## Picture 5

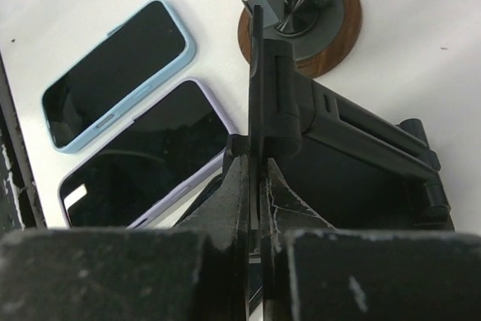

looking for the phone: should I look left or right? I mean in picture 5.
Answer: left
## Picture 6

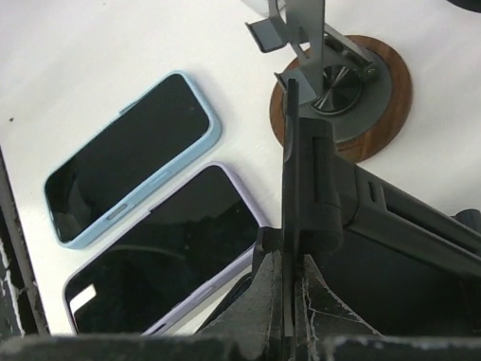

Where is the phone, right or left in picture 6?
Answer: left
